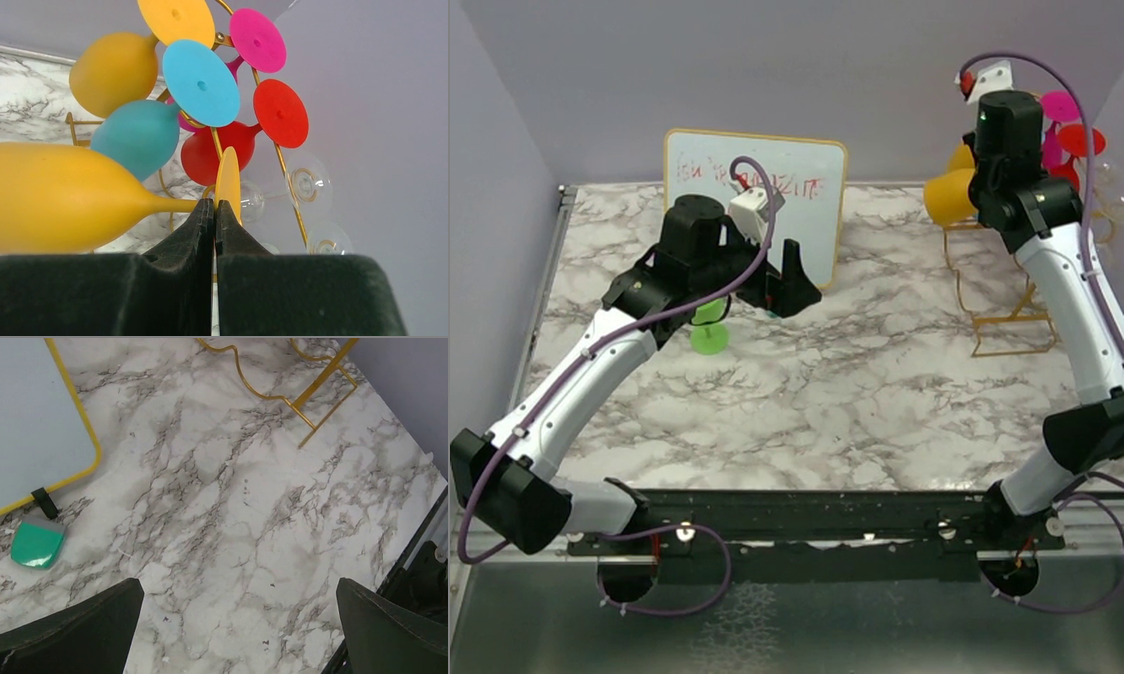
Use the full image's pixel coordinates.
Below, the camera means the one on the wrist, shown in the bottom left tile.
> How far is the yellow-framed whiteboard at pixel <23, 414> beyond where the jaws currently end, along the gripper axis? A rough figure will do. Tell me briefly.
207 mm or so.
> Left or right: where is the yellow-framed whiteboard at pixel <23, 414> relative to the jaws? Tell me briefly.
Easy: left.
